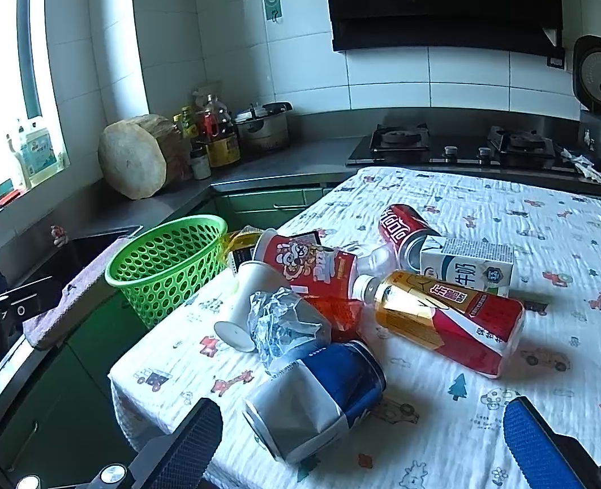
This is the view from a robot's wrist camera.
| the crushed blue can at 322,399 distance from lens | 0.24 m |
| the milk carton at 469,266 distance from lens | 0.35 m |
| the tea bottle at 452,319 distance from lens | 0.28 m |
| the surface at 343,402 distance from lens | 0.24 m |
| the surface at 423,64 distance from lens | 1.19 m |
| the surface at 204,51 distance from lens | 1.41 m |
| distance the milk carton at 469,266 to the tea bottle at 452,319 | 0.10 m |
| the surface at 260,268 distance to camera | 0.39 m |
